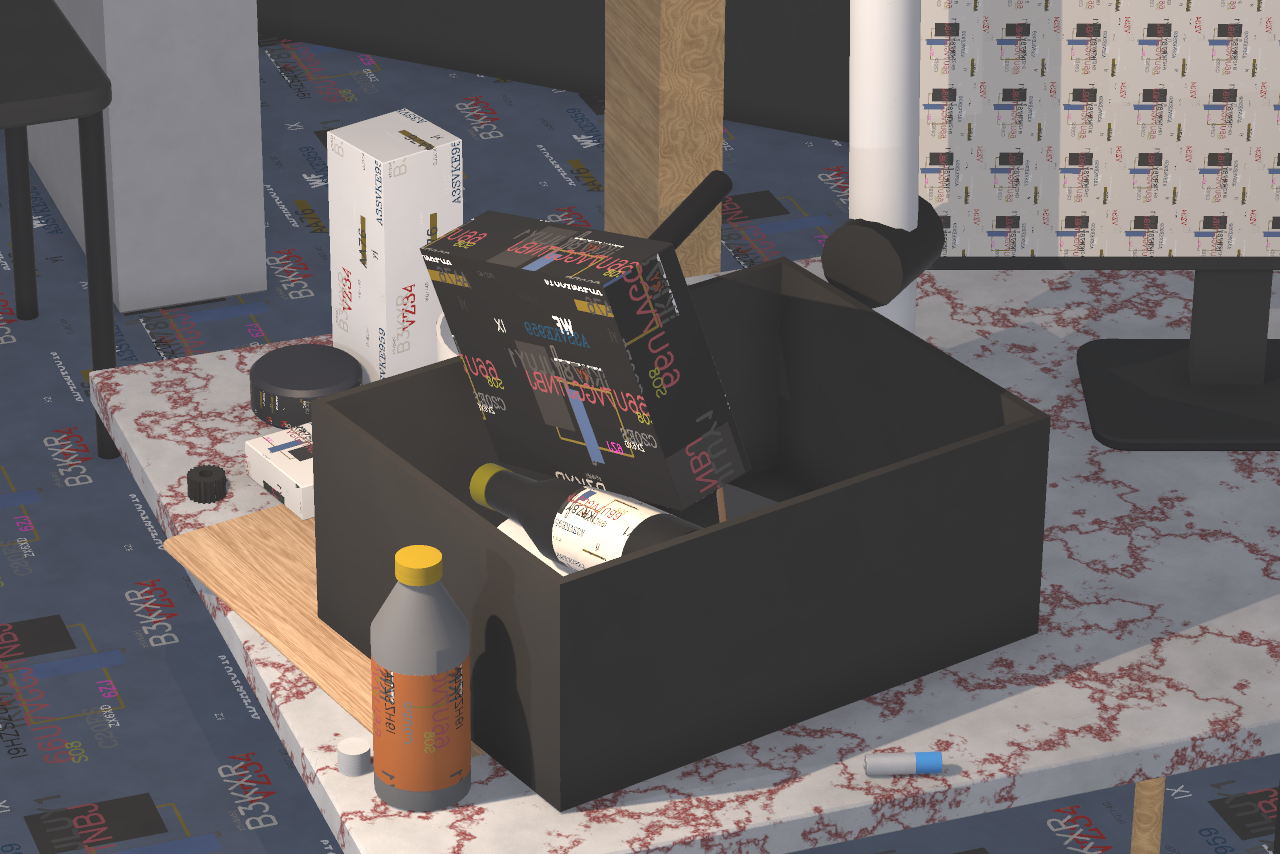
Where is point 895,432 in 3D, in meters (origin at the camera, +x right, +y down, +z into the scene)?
(0.181, 0.004, 3.076)

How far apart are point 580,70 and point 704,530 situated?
3171mm

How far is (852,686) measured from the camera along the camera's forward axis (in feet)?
9.585

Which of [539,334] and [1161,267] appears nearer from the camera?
[539,334]

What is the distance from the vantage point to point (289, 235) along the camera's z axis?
5.522 meters

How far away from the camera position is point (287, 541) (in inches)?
122.68

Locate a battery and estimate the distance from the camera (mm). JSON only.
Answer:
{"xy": [902, 763], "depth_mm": 2844}

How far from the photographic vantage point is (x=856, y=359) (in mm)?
3092

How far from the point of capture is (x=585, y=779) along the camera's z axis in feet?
9.212

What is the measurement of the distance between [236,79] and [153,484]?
2.091 meters

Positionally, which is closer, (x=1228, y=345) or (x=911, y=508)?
(x=911, y=508)

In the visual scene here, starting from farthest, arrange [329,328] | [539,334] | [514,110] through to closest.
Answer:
[514,110]
[329,328]
[539,334]

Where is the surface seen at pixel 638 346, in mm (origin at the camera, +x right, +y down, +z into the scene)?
(-1, -51, 2773)

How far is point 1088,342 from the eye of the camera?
11.109ft

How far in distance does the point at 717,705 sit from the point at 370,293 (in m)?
0.568

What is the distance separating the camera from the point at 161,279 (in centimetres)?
531.6

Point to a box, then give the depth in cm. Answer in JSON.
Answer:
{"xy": [383, 235], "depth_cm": 323.5}

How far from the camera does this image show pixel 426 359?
3.308 metres

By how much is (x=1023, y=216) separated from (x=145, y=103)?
7.081 feet
